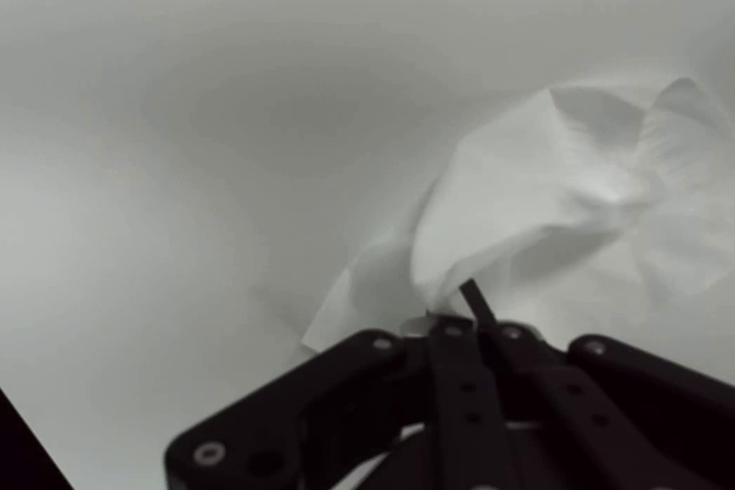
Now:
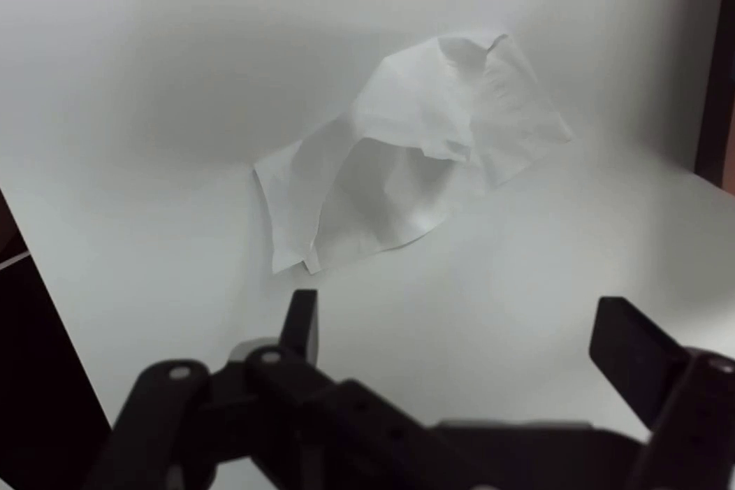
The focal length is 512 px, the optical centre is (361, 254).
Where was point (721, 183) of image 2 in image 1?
out of view
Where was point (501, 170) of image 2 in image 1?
[674, 284]
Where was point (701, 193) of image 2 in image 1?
out of view
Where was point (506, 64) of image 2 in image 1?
[684, 118]
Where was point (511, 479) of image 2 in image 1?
on the gripper
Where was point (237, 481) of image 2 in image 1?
out of view
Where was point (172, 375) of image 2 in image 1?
on the gripper
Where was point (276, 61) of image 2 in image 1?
[287, 157]
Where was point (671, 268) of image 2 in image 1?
out of view
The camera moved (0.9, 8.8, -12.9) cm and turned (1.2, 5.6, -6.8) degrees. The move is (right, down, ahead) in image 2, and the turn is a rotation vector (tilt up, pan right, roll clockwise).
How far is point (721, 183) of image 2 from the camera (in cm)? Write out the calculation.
Match in image 1: out of view, so can't triangulate
Estimated depth ≈ 30.2 cm
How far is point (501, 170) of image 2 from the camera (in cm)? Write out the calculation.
Match in image 1: (674, 284)
Lens distortion: small
Without the rotation = (674, 284) rotated by (-1.2, -5.6, 6.8) degrees = (604, 325)
Disparity in y = 325 - 170 = 155 px
Pixels from centre = 325 - 254 = 71 px
Depth = (focal length × move down - pixels from centre × move ahead) / disparity = (512 × 8.8 - 71 × (-12.9)) / 155 = (4505.6 - (-915.9)) / 155 = 5421.5 / 155 = 35.0 cm
